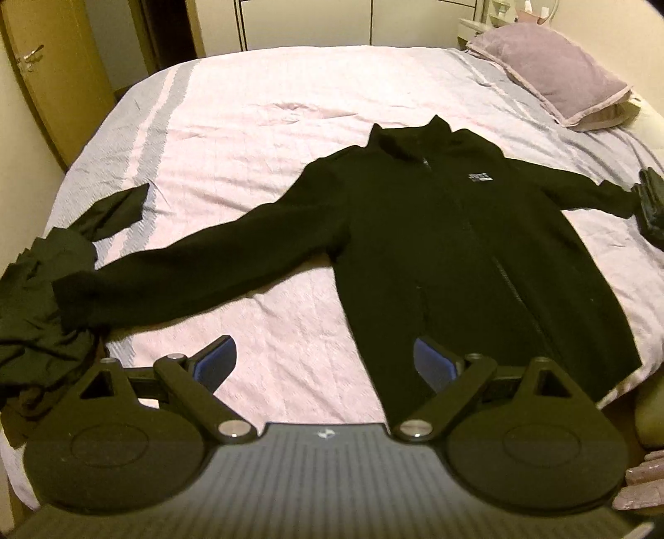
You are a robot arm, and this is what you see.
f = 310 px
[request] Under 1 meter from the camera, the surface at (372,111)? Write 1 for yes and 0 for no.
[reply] 1
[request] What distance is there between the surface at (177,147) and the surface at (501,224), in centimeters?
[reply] approximately 73.2 centimeters
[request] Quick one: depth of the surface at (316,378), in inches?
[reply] approximately 14.7 inches
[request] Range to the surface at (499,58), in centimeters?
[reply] approximately 92.5 centimeters
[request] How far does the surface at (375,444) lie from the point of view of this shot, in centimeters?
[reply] approximately 5.8 centimeters
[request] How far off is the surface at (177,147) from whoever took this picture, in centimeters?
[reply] approximately 65.7 centimeters
